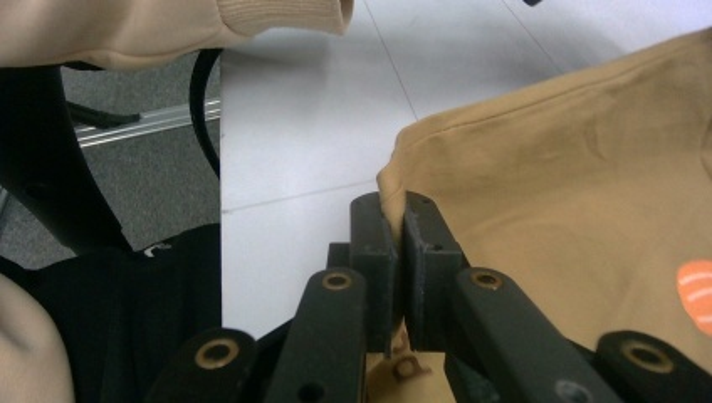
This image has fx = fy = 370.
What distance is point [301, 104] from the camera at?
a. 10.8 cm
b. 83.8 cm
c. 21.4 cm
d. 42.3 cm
c. 21.4 cm
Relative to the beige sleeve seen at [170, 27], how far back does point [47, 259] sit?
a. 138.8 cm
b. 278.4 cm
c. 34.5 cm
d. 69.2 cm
d. 69.2 cm
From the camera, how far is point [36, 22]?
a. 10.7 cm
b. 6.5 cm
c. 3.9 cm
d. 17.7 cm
d. 17.7 cm
